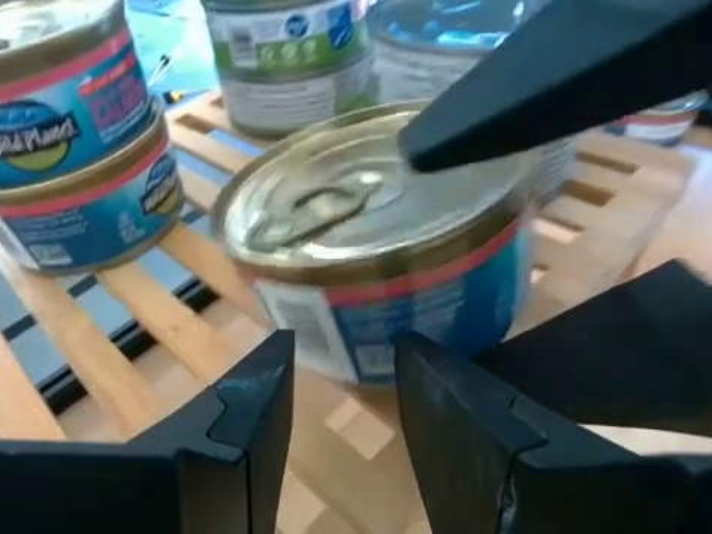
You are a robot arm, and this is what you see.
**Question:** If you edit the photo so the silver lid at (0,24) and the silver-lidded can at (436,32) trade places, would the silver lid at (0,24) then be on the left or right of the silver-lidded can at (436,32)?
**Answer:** right

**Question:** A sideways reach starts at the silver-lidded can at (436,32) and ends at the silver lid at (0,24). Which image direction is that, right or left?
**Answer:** left

